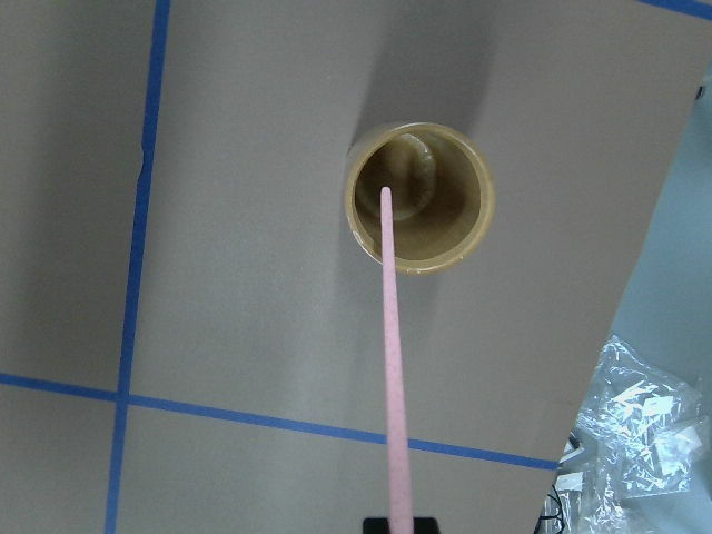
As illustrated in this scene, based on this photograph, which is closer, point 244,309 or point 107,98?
point 107,98

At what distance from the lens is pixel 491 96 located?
38.3 cm

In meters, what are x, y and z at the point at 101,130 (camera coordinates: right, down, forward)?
(-0.188, -0.099, 0.379)

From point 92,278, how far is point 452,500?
1.228 ft

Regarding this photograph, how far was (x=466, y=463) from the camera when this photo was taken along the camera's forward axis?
0.473m

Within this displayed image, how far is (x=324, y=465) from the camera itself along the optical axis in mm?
468

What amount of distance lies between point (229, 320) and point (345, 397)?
4.75 inches

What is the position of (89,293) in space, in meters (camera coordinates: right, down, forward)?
(-0.215, 0.022, 0.414)

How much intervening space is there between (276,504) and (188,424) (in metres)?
0.114

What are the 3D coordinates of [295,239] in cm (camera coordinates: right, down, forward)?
(-4.9, -2.0, 40.8)

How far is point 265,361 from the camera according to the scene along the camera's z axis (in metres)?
0.437

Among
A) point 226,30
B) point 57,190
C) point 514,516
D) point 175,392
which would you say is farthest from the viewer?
point 514,516

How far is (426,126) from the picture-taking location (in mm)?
263

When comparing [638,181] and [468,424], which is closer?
[638,181]

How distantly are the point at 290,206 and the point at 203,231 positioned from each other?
0.072 m

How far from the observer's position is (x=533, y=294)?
1.406 ft

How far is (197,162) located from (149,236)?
0.231 feet

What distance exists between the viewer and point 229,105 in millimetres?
377

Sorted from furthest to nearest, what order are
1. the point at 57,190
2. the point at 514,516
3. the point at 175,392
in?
the point at 514,516
the point at 175,392
the point at 57,190

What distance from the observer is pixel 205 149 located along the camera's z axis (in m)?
0.386

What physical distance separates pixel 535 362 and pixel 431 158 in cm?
20.3

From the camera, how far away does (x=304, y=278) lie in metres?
0.418

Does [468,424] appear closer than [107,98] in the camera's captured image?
No
